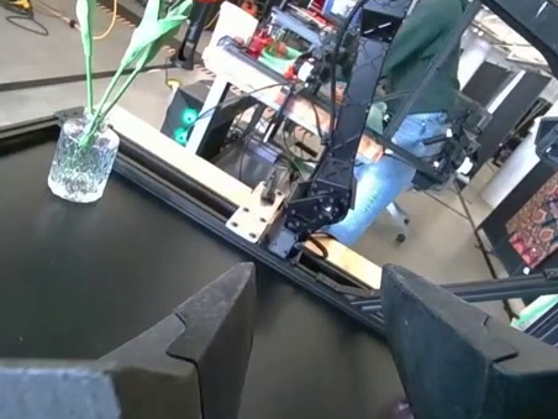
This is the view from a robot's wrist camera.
Depth check: is the spot at pixel (194,33) in front of the spot at pixel (401,253) from the camera's point of view?
(A) Yes
(B) No
B
Give me the depth of the spot at pixel (206,293).
(A) 3.3 in
(B) 1.5 in
(C) 0.7 in
A
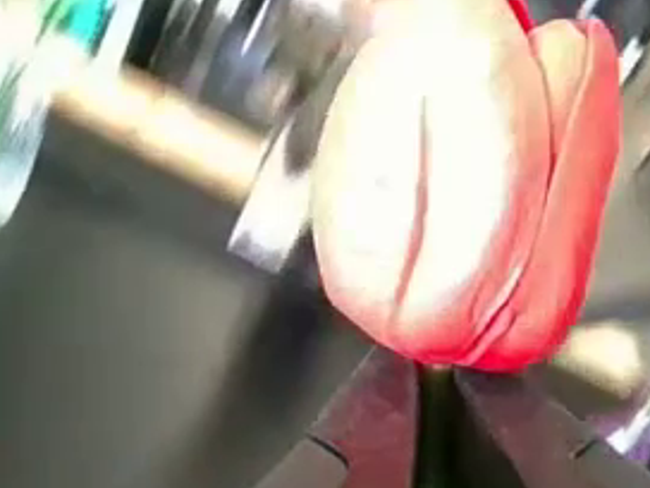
Depth check: is the spot at pixel (393,242) in front of the spot at pixel (209,462) from the camera's point of view?
(A) No
(B) Yes
B
Give me the depth of the spot at pixel (201,68).
(A) 97.8 in
(B) 28.2 in
(C) 64.6 in
(D) 42.7 in
A
